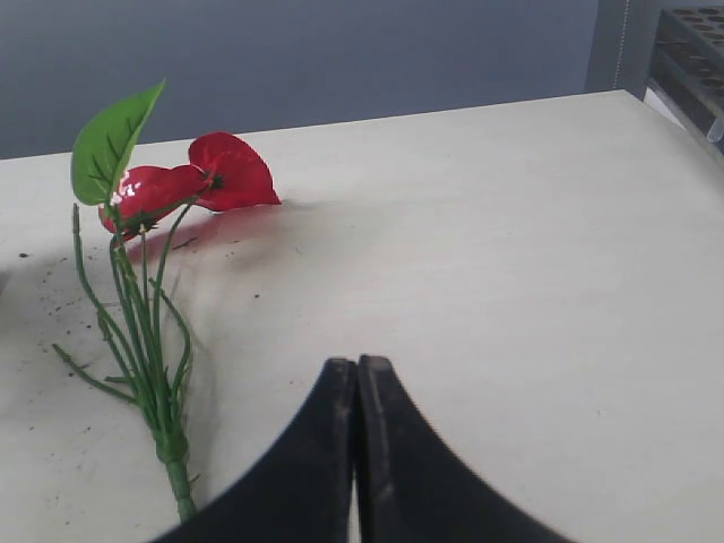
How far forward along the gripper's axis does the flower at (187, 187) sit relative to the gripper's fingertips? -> Close to 0.343 m.
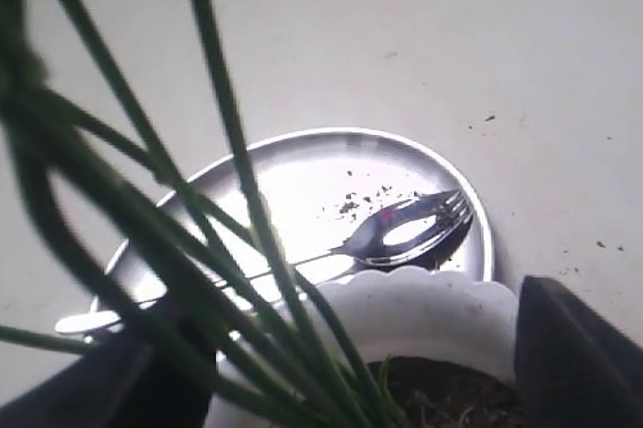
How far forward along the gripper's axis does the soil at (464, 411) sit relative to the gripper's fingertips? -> Close to 0.051 m.
